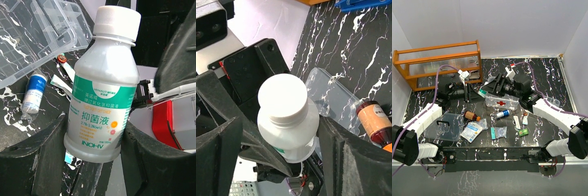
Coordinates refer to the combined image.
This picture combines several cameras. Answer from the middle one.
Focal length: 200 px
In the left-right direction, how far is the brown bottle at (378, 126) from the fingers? right: 15.2 cm
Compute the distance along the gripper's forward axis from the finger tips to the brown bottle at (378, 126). approx. 8.3 cm
